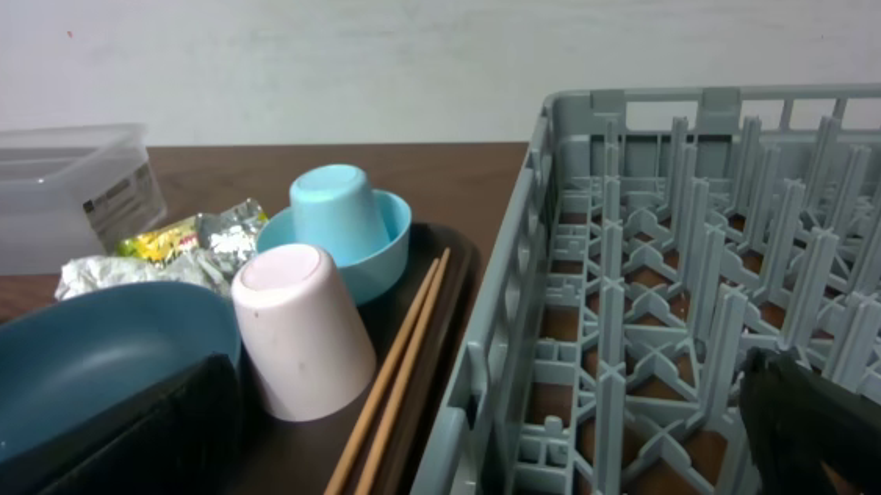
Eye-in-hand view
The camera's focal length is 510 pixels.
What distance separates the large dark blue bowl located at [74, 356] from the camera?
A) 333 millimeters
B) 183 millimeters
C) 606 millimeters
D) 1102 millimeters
A
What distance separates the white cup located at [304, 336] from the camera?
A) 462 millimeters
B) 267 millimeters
B
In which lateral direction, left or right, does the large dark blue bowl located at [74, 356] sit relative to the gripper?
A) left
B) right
A
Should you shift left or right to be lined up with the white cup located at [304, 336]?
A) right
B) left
B
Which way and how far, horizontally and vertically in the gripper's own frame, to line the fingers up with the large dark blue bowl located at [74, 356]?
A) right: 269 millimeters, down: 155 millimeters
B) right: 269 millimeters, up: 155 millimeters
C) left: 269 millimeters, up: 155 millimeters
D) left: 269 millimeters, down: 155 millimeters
D
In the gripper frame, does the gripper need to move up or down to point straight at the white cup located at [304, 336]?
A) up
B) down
B
